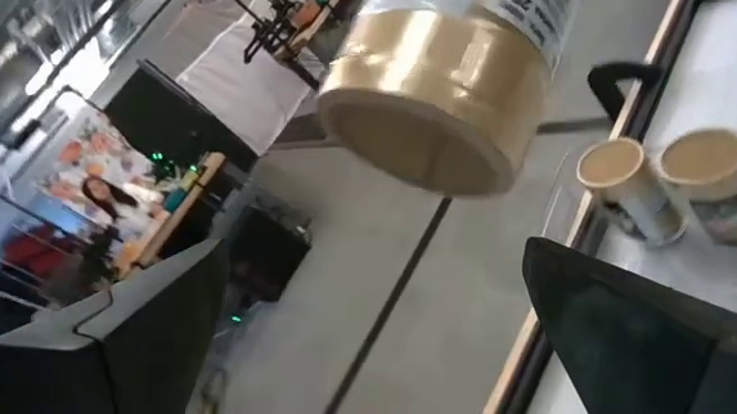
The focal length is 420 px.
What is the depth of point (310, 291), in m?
2.70
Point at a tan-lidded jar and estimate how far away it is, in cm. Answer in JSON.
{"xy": [618, 176], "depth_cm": 37.6}
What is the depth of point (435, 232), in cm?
213.8
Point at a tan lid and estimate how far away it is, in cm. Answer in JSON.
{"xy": [704, 161], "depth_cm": 32.9}
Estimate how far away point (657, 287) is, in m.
0.07
